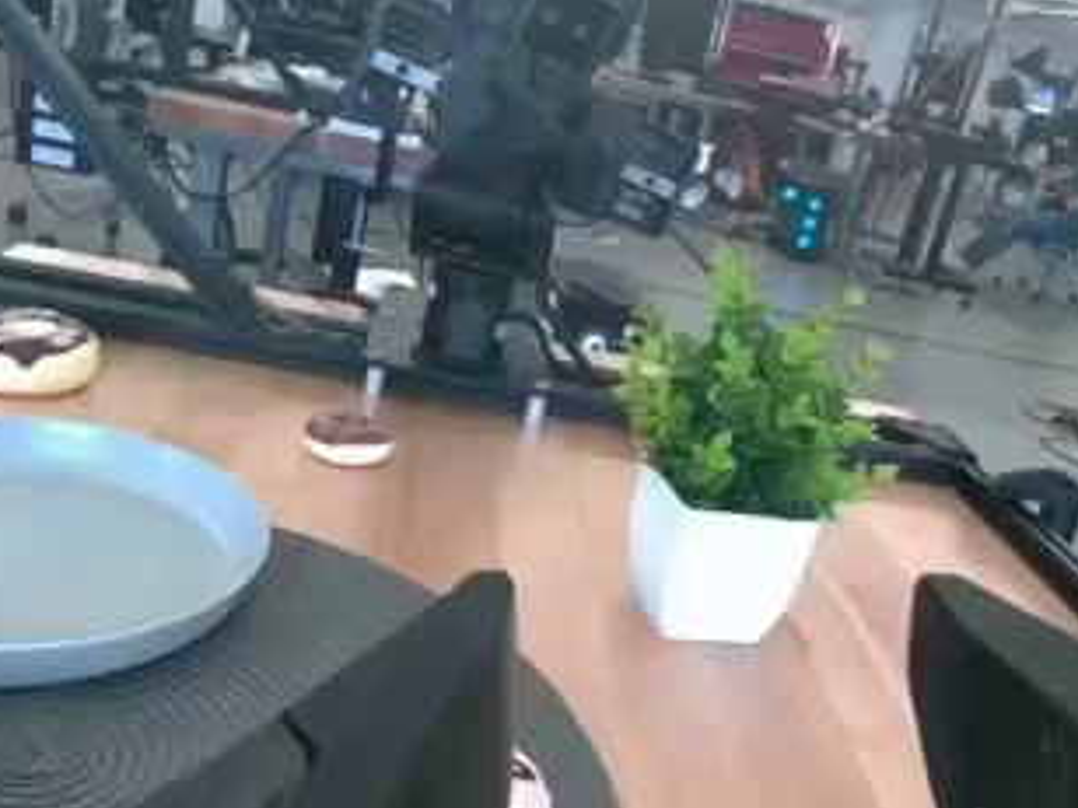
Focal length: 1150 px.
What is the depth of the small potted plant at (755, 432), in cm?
51.0
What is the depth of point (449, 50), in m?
0.561
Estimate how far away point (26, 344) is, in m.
0.605
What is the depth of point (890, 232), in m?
4.006
